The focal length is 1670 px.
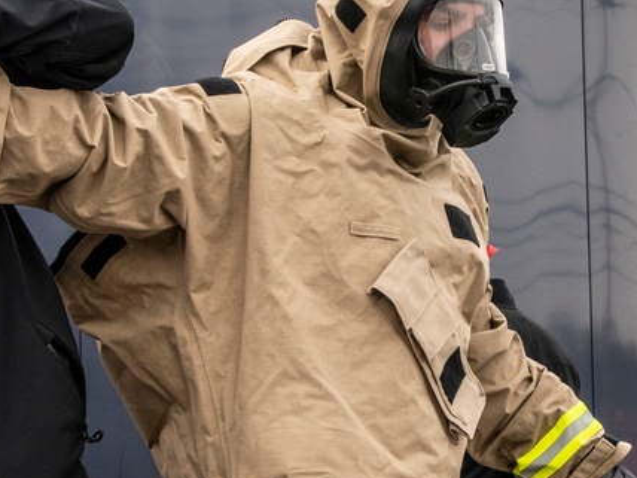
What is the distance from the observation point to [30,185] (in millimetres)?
2494

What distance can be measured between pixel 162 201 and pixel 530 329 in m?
2.13

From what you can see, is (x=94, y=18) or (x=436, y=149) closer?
(x=94, y=18)

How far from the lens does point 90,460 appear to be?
406 centimetres

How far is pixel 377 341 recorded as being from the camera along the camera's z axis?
2748 mm

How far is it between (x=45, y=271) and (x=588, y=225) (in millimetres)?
3211

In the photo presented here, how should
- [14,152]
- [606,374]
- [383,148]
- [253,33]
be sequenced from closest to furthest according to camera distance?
[14,152], [383,148], [253,33], [606,374]

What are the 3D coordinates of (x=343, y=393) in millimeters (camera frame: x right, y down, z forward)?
(40, 250, 2686)

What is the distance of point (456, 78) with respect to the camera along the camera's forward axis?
2.84 metres

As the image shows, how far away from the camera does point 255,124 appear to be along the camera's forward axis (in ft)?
9.11

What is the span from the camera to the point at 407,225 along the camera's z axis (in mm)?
2862

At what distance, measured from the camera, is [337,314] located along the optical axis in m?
2.73

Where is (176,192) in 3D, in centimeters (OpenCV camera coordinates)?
(-23, -7, 266)

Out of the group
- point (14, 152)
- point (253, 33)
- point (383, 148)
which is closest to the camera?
point (14, 152)

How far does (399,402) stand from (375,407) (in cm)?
5

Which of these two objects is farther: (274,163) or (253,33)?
(253,33)

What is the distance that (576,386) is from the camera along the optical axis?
4808 millimetres

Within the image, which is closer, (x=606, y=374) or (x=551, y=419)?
(x=551, y=419)

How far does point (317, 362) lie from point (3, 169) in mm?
588

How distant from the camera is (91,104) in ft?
8.45

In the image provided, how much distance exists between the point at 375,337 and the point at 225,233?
0.30 metres

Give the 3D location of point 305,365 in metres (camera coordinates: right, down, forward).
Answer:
(-0.02, 0.20, 2.65)

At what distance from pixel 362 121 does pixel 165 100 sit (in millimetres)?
369
